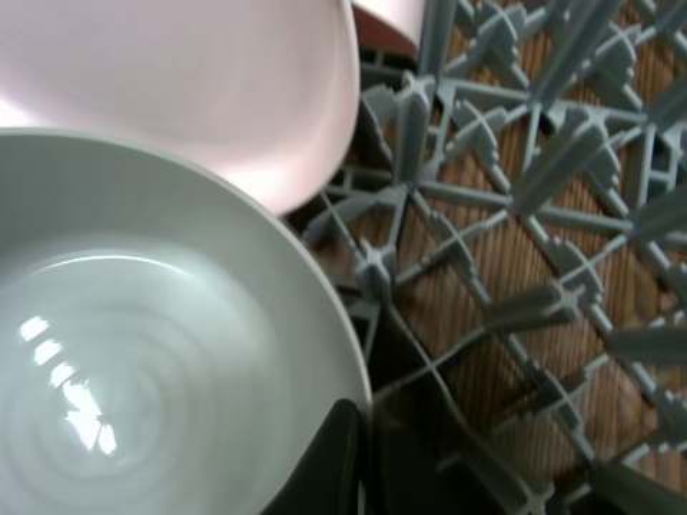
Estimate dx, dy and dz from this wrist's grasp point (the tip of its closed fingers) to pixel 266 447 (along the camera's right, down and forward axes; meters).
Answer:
(-0.023, 0.013, 0.020)

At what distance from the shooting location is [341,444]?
0.074 meters

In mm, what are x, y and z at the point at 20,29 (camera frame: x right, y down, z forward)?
(-103, -73, 153)

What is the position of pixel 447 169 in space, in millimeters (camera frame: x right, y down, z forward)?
(47, -40, 210)

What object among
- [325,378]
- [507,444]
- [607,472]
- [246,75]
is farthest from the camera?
[507,444]

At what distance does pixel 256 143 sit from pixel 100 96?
0.198 ft

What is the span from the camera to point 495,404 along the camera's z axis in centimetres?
19.3

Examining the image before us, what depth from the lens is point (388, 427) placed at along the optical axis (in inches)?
3.11

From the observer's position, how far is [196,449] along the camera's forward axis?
0.386 ft

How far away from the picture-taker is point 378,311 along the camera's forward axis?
195 mm

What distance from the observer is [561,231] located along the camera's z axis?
204mm

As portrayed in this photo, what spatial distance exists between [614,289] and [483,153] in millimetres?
84

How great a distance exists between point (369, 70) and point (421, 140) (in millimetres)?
68

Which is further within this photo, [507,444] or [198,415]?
[507,444]

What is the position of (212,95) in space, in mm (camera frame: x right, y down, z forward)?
(-42, -53, 153)

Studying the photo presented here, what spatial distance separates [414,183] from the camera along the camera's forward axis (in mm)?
198

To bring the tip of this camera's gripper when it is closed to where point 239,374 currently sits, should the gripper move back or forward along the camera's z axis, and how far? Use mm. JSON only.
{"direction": "forward", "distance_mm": 24}

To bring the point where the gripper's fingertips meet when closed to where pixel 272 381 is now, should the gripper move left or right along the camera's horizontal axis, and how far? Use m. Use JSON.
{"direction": "left", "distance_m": 0.022}

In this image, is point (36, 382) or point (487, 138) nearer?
point (36, 382)

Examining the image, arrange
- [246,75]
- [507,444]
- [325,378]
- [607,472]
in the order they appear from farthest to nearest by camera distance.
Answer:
[507,444] → [607,472] → [246,75] → [325,378]

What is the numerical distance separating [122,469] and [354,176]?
0.452ft

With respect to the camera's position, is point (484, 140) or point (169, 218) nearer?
point (169, 218)

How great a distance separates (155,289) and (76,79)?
0.092 meters

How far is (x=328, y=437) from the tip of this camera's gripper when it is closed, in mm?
21

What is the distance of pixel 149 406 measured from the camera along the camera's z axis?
12.0 cm

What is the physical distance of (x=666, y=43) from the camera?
0.215 metres

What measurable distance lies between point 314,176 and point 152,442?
3.32 inches
